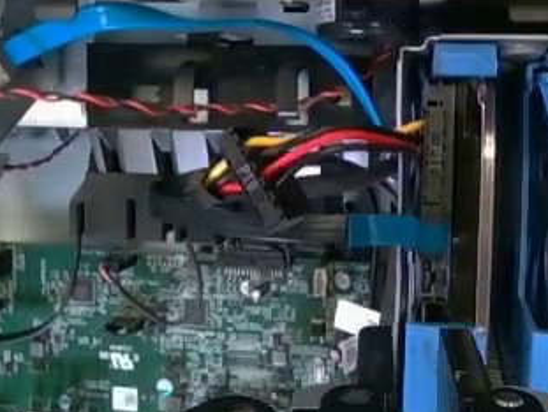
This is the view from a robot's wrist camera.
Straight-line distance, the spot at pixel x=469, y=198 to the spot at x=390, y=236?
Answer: 2.5 cm
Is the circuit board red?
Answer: No, it's green.
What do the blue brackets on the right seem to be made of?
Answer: Plastic
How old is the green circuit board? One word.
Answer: Unknown
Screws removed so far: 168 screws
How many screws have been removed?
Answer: 168 screws have been removed so far.
